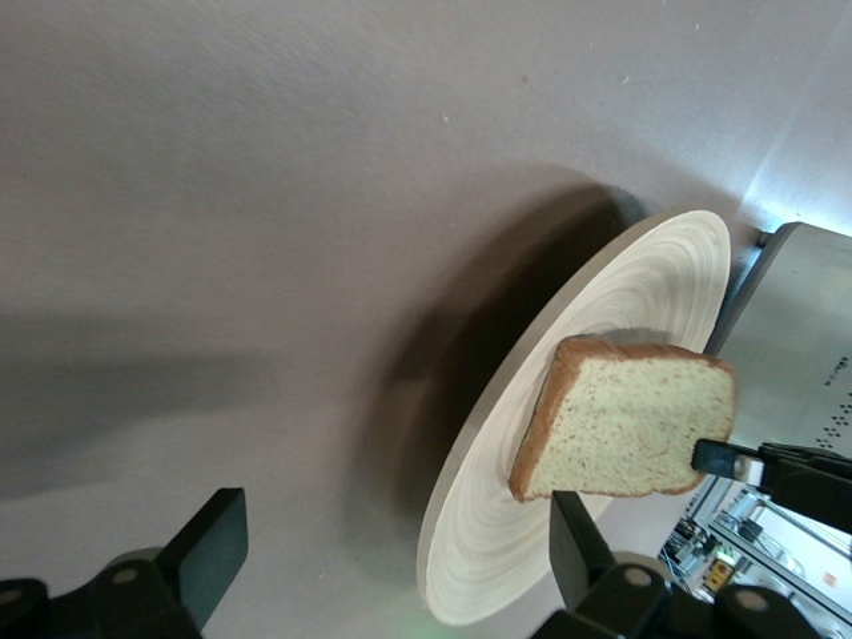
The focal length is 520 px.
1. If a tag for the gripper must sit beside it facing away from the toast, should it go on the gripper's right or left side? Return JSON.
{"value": "left"}
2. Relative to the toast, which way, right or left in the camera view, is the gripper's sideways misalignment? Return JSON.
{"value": "left"}
